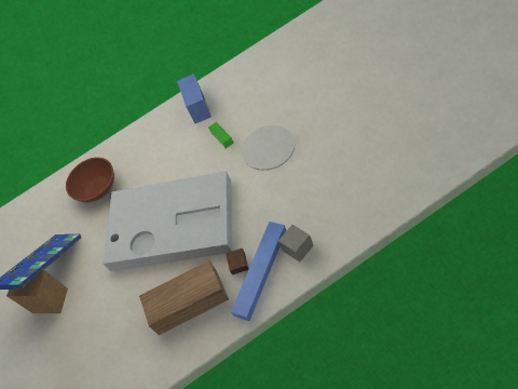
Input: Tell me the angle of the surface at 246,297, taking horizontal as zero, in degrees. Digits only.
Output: 1
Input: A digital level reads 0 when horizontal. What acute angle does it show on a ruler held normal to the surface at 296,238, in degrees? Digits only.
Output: 90
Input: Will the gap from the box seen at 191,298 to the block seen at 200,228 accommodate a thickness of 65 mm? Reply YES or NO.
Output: NO
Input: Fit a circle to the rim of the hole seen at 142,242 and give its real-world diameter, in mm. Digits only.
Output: 45
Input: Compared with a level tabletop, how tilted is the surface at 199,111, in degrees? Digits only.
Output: 90
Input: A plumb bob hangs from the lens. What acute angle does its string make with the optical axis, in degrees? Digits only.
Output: 36
